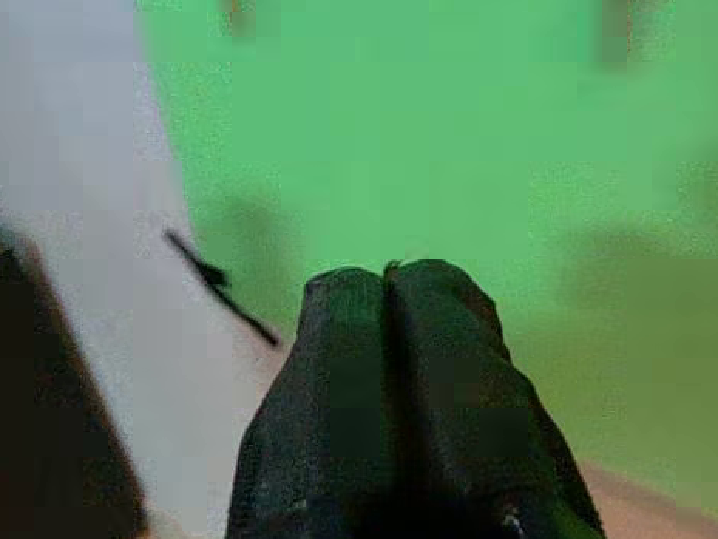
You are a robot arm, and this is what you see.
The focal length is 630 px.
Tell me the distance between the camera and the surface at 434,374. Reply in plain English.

2.7 inches.

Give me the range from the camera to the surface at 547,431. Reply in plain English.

2.7 inches from the camera.

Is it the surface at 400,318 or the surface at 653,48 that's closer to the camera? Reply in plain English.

The surface at 400,318 is nearer the lens.

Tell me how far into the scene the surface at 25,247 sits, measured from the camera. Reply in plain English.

About 25.7 inches.

